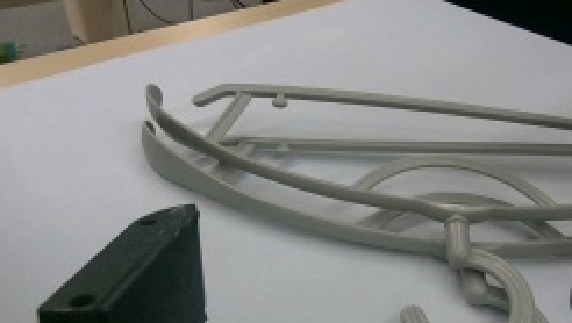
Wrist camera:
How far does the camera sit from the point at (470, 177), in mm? It's about 342 millimetres away.
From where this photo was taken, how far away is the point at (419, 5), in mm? The camera is 623 millimetres from the point at (419, 5).
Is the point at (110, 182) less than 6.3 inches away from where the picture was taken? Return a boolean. False
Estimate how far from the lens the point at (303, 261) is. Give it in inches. It's about 11.0 inches away.
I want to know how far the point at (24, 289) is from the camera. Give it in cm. Approximately 26.9 centimetres.
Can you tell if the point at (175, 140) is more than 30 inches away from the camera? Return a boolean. False
